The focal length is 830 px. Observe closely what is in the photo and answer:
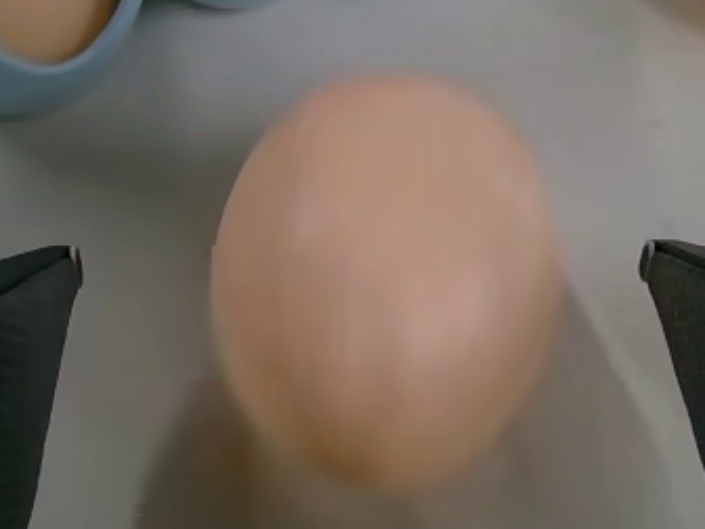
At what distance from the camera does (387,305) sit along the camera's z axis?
0.084m

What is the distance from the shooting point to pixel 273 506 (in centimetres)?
10.4

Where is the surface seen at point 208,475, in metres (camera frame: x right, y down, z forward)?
(-0.018, 0.026, 0.104)

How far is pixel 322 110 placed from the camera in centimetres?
9.7

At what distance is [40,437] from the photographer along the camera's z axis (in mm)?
87

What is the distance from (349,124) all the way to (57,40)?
0.056 m

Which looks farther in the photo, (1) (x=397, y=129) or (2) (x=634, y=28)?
(2) (x=634, y=28)

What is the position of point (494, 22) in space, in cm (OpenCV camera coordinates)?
(2.8, -4.9, 16.5)

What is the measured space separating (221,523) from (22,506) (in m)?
0.027

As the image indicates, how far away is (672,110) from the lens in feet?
0.510

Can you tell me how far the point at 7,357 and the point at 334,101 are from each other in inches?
1.81

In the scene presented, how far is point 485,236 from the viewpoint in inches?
3.55

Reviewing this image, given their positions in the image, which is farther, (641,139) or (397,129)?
(641,139)

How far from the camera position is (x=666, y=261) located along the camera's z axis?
0.329 ft

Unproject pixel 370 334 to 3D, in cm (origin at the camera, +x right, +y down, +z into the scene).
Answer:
(0.2, 0.7, 8.4)

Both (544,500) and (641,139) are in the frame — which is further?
(641,139)

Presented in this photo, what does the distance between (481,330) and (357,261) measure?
0.015 metres

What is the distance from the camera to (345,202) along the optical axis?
0.087 m

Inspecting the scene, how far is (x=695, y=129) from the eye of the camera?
0.153 meters

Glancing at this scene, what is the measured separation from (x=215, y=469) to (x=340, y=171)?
4.2 centimetres
